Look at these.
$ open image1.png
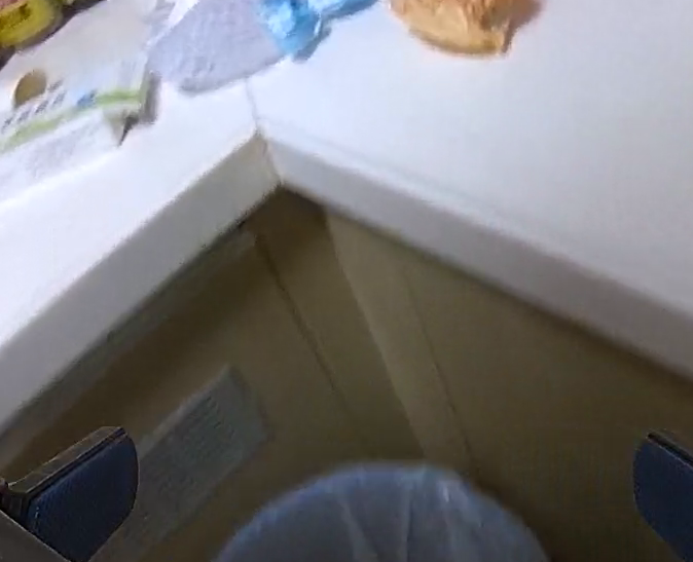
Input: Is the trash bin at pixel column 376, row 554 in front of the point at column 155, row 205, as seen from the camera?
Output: no
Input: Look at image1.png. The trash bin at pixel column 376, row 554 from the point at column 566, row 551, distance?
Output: 0.152 m
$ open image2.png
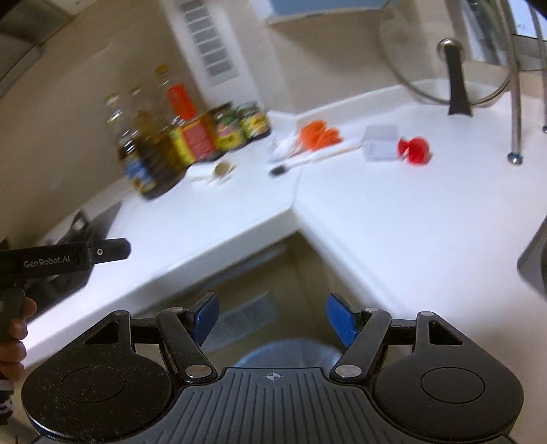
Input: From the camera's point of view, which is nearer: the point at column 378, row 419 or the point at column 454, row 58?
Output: the point at column 378, row 419
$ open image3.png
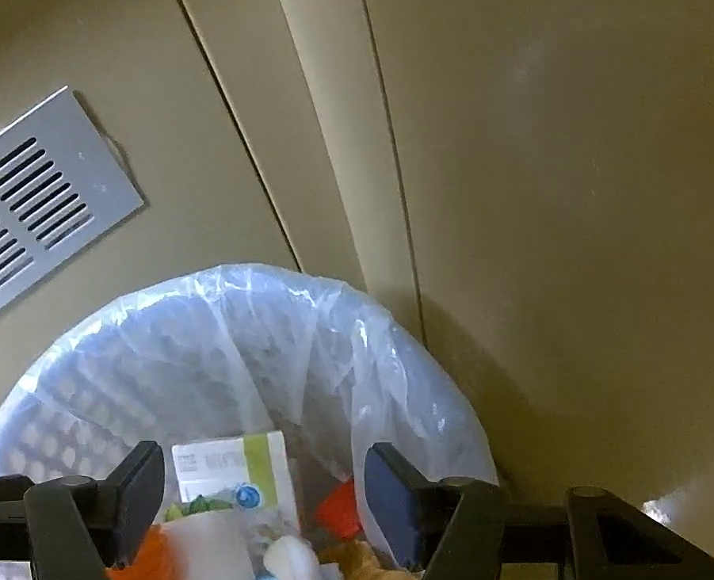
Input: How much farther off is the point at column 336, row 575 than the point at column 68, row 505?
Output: 0.219 m
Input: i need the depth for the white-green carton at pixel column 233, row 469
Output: 0.340 m
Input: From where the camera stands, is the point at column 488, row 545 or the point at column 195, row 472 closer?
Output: the point at column 488, row 545
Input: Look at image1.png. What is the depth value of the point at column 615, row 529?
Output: 0.466 m
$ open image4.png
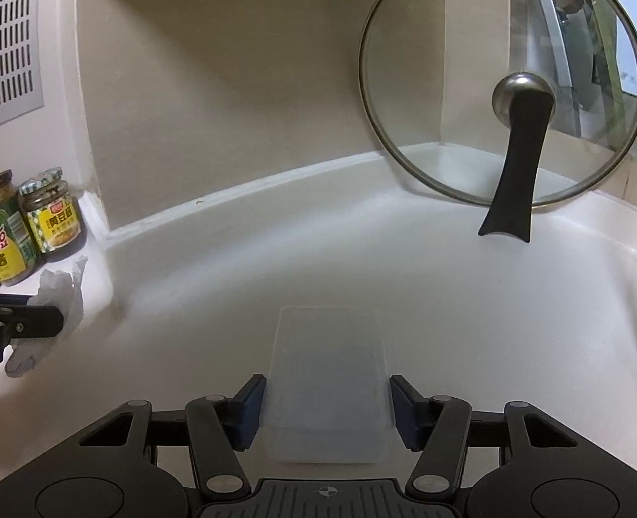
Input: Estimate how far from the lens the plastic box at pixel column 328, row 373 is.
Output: 0.136 m
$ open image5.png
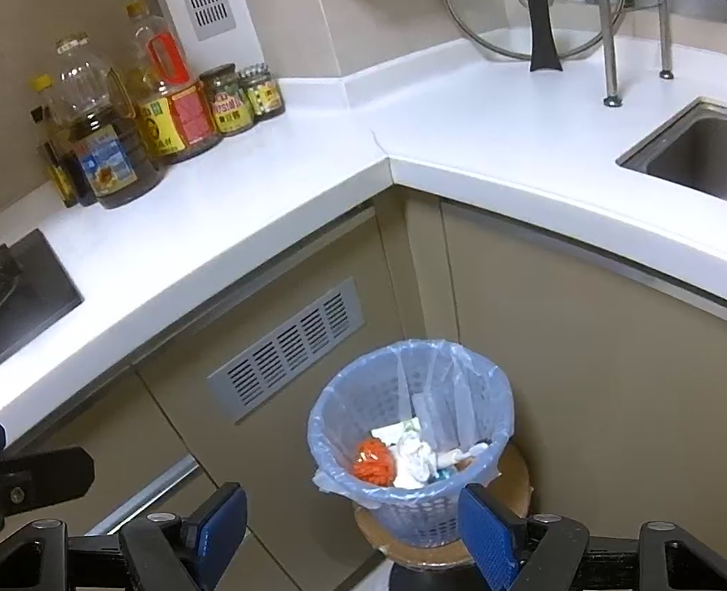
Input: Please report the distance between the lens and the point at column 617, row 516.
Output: 0.630 m
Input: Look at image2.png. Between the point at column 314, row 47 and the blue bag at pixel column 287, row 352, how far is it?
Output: 0.602 m
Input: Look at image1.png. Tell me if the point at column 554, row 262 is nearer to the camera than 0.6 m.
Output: yes
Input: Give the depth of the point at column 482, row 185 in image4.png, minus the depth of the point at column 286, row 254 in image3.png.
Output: 0.071 m
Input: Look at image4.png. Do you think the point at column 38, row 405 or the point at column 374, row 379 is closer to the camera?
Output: the point at column 374, row 379
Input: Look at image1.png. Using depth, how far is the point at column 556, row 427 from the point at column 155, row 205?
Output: 0.258 m
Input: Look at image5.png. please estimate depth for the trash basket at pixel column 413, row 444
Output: 0.653 m
